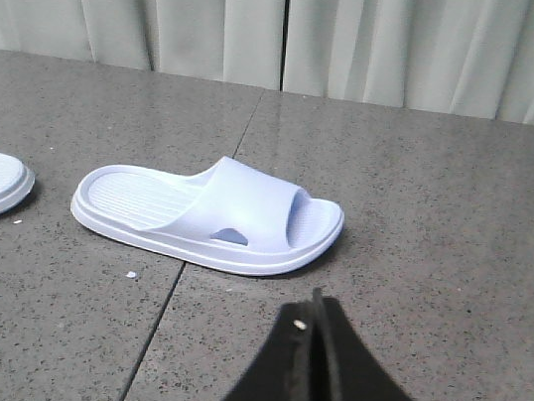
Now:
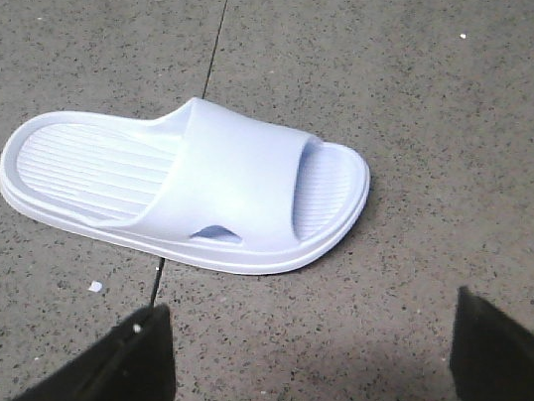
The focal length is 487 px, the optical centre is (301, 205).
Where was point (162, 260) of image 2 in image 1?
[184, 263]
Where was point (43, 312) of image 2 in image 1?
[88, 286]
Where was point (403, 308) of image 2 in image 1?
[368, 306]
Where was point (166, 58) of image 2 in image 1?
[199, 155]
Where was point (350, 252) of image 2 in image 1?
[328, 270]
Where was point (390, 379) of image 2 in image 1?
hidden
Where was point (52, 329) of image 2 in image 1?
[94, 297]
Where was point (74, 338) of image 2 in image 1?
[110, 304]
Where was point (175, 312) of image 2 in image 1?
[190, 294]
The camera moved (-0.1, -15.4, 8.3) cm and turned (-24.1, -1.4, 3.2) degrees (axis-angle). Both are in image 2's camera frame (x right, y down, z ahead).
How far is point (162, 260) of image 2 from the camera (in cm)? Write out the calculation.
Same point in image 1: (184, 263)
Lens distortion: small
Corrected for the turn = (184, 263) rotated by (24.1, 1.4, -3.2) degrees = (190, 60)
Disparity in y = 60 − 260 = -200 px
Pixels from centre = 60 − 205 = -145 px
Depth = (focal length × move down − pixels from centre × move ahead) ÷ disparity = (487 × (-15.4) − (-145) × 8.3) ÷ (-200) = (-7499.8 − (-1203.5)) ÷ (-200) = -6296.3 ÷ (-200) = 31.5 cm
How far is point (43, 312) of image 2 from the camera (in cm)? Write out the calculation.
Same point in image 1: (88, 286)
Lens distortion: small
Corrected for the turn = (88, 286) rotated by (24.1, 1.4, -3.2) degrees = (98, 90)
Disparity in y = 90 − 312 = -222 px
Pixels from centre = 90 − 205 = -115 px
Depth = (focal length × move down − pixels from centre × move ahead) ÷ disparity = (487 × (-15.4) − (-115) × 8.3) ÷ (-222) = (-7499.8 − (-954.5)) ÷ (-222) = -6545.3 ÷ (-222) = 29.5 cm
